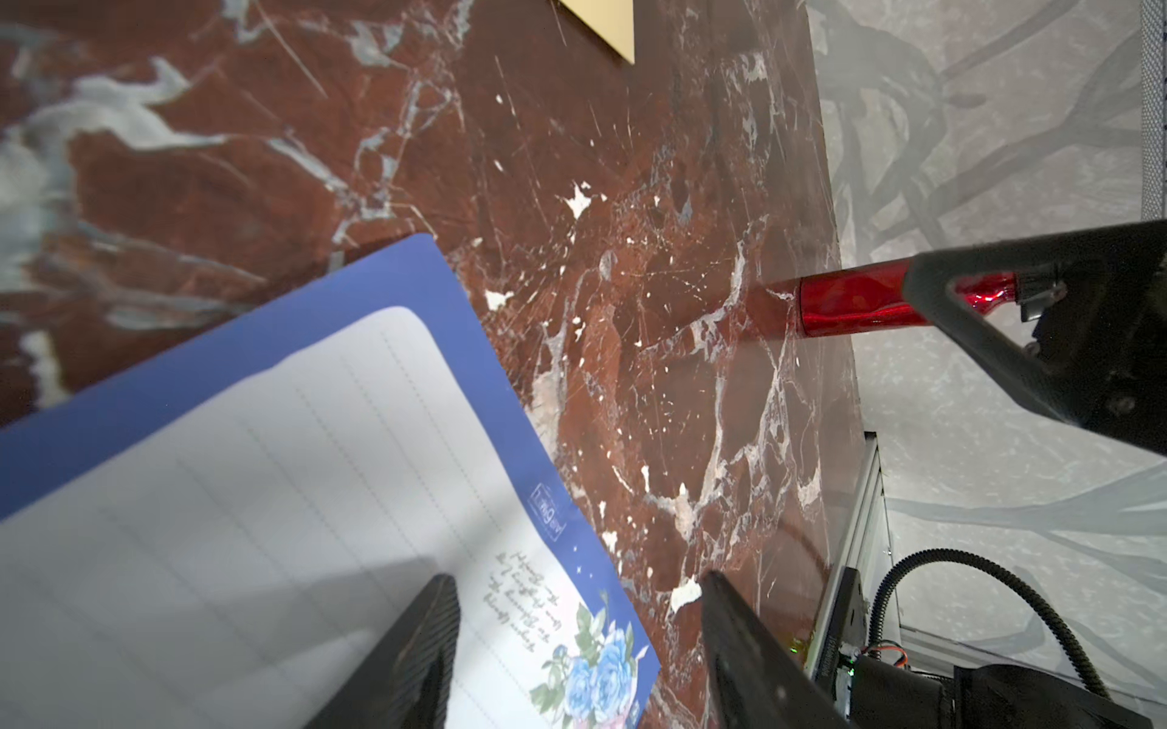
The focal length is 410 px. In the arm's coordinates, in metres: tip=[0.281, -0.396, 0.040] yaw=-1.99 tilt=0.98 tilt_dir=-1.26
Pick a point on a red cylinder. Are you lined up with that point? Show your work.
Red cylinder: at (846, 306)
Where the gripper would land, going straight down: (510, 566)
Error right in the image ≈ 0.281 m
Error up in the image ≈ 0.112 m
Image right, in the arm's axes = (cos(yaw), sin(yaw)) = (cos(-1.99), sin(-1.99)) = (-0.407, -0.913)
Image up, in the arm's axes = (-sin(yaw), cos(yaw)) = (0.913, -0.407)
Move = error right × image right + error up × image up = 0.281 × (-0.407, -0.913) + 0.112 × (0.913, -0.407) = (-0.012, -0.302) m
Goal = tip + move = (0.281, -0.396) + (-0.012, -0.302) = (0.269, -0.698) m
Length of the move = √((-0.012)² + (-0.302)²) = 0.302 m
Lined up (within 0.02 m)? 0.302 ≥ 0.02, so no
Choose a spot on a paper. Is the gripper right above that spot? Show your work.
Paper: at (284, 472)
Where the gripper would land, going straight down: (510, 566)
Error right in the image ≈ -0.053 m
Error up in the image ≈ 0.029 m
Image right, in the arm's axes = (cos(yaw), sin(yaw)) = (cos(-1.99), sin(-1.99)) = (-0.407, -0.913)
Image up, in the arm's axes = (-sin(yaw), cos(yaw)) = (0.913, -0.407)
Move = error right × image right + error up × image up = -0.053 × (-0.407, -0.913) + 0.029 × (0.913, -0.407) = (0.048, 0.037) m
Goal = tip + move = (0.281, -0.396) + (0.048, 0.037) = (0.329, -0.359) m
Length of the move = √(0.048² + 0.037²) = 0.061 m
Lined up (within 0.02 m)? 0.061 ≥ 0.02, so no
